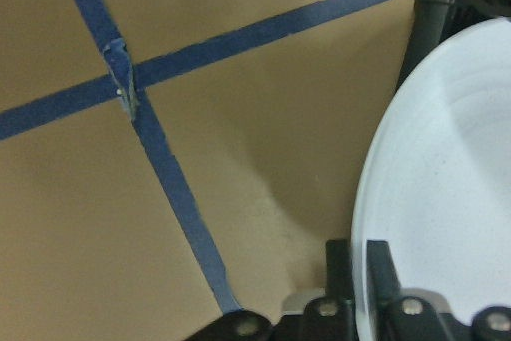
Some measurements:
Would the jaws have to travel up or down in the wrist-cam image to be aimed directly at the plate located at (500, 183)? Needs to go up.
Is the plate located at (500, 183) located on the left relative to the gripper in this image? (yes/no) no
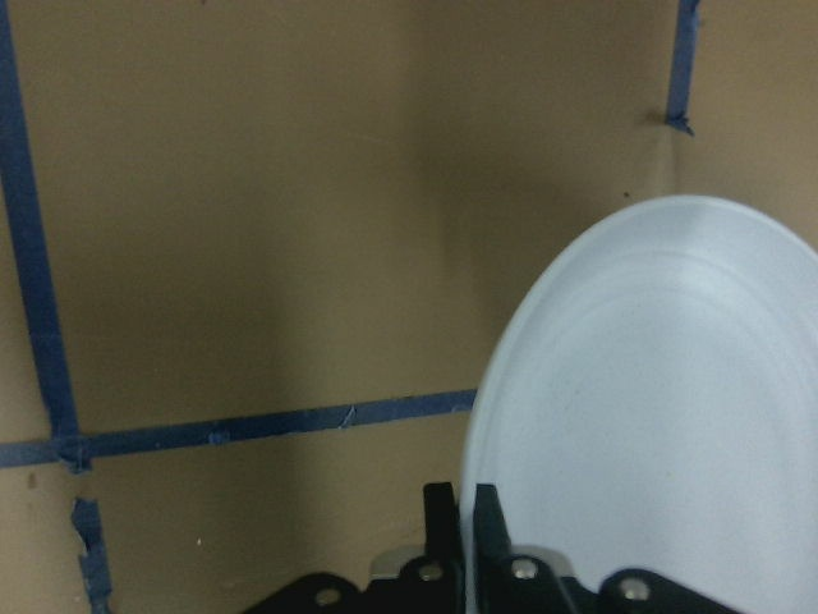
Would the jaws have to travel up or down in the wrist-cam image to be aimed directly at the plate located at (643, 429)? Needs to go up.
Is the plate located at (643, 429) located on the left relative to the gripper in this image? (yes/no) no
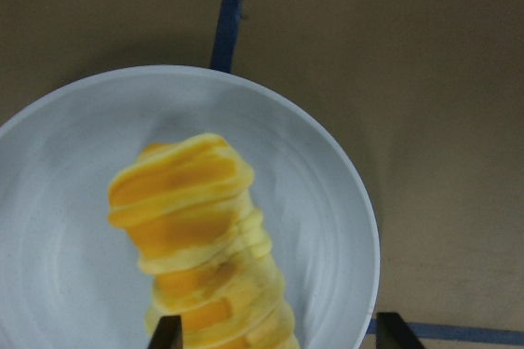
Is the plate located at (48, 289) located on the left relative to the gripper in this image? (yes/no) yes
